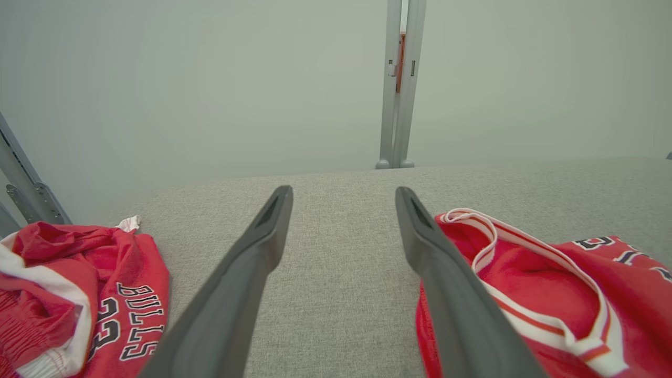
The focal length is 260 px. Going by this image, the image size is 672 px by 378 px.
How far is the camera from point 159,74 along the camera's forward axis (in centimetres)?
58.5

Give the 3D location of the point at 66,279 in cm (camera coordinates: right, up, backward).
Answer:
(-18.9, -7.0, -17.2)

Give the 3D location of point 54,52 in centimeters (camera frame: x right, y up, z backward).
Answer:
(-63.4, 29.0, -54.5)

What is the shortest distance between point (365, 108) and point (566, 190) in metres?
0.437

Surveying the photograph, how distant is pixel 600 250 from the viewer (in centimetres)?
20.0

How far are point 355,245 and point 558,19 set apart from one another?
722 mm

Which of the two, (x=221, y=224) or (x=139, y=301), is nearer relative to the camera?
(x=139, y=301)

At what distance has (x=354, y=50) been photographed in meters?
0.583

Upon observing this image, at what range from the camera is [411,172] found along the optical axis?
1.328ft

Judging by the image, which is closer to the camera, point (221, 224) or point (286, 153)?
point (221, 224)

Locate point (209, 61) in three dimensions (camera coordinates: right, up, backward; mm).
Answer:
(-285, 271, -579)

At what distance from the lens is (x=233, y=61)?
581 mm

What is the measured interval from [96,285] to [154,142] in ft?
1.953

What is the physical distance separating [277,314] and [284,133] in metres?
0.531

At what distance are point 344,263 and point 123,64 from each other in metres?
0.683

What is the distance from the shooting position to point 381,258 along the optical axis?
24.4 cm

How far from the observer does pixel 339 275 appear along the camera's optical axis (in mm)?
229

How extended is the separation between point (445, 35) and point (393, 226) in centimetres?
51.1

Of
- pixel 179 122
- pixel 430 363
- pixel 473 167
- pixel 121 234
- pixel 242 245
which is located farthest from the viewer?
pixel 179 122

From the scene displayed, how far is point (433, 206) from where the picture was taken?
313mm

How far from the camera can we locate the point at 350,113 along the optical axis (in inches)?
25.75

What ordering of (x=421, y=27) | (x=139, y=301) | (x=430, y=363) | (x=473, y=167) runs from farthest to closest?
(x=421, y=27) > (x=473, y=167) > (x=139, y=301) > (x=430, y=363)

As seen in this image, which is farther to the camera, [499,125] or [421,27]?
[499,125]
